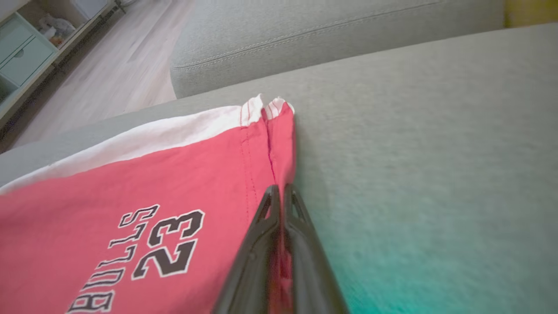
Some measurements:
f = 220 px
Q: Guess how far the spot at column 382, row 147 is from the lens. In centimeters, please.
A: 12.8
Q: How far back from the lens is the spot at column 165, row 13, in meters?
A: 1.741
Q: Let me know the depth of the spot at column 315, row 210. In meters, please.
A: 0.118
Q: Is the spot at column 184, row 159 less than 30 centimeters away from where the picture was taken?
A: yes
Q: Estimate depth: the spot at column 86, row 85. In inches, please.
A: 57.7
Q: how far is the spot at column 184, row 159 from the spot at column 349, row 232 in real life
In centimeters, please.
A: 12.4
